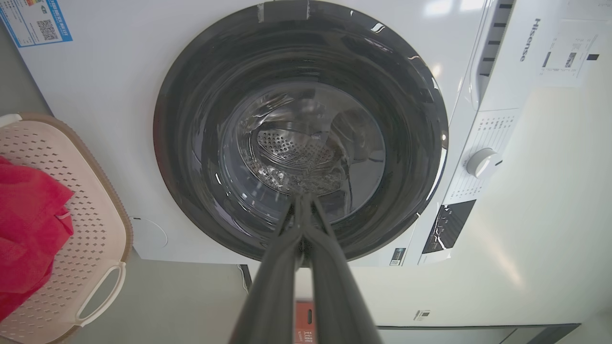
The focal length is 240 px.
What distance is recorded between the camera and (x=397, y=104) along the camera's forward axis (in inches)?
12.51

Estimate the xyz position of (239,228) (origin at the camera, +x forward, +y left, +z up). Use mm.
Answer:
(441, 122, -118)

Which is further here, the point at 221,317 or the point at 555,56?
the point at 221,317

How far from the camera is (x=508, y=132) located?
0.334m

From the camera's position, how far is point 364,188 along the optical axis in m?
0.430

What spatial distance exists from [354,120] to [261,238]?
0.941 ft

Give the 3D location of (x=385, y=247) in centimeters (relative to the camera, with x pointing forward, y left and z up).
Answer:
(49.8, -17.8, -17.5)

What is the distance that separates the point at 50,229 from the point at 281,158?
36.0 centimetres

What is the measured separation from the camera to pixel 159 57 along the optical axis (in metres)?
0.313

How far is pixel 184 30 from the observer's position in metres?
0.298

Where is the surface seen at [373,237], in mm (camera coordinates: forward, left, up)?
(450, -137, -139)

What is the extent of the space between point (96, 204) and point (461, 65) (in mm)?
568

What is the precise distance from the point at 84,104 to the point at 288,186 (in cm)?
35.4

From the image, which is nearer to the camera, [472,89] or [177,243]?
[472,89]

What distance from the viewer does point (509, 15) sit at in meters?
0.253

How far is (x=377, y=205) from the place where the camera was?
431 mm

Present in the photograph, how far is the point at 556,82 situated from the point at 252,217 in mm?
516

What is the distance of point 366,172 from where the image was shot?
1.360 ft

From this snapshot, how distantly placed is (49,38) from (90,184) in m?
0.212

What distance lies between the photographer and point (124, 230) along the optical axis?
0.382m

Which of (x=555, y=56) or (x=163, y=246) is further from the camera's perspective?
(x=163, y=246)

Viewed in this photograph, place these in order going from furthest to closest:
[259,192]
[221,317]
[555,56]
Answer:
1. [221,317]
2. [259,192]
3. [555,56]

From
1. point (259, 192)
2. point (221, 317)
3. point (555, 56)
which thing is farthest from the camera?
point (221, 317)
